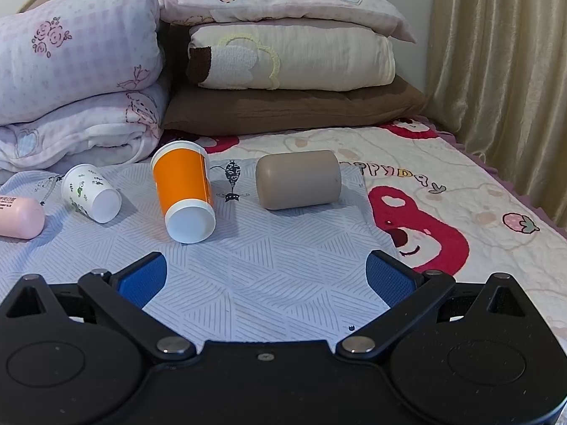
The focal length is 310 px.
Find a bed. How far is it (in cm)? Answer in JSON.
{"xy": [474, 195], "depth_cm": 50.7}
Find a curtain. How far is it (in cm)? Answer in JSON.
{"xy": [516, 39], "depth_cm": 67.1}
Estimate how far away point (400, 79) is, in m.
0.73
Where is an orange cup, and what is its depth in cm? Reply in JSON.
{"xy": [182, 192], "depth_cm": 35.9}
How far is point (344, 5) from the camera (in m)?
0.61
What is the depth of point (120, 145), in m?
0.54
